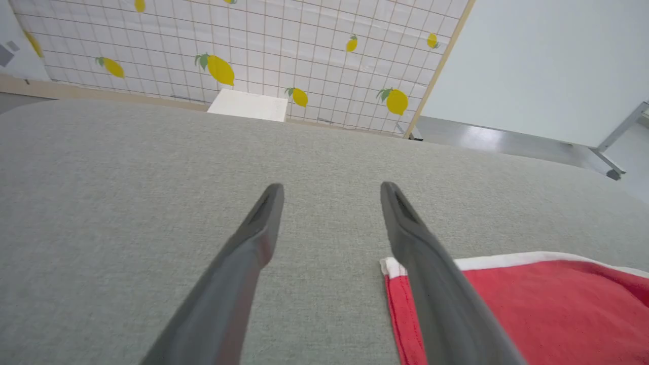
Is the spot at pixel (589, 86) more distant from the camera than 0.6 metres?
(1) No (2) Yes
2
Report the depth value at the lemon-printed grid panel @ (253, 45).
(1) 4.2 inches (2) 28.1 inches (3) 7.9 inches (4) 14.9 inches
2
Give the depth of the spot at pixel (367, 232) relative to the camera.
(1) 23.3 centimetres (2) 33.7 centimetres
1
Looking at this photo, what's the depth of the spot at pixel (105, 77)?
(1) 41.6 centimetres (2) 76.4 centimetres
2
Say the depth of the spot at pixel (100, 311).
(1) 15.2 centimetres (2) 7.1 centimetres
1
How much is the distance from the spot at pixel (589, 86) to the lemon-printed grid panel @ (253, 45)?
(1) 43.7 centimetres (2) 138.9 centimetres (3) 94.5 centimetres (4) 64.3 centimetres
2
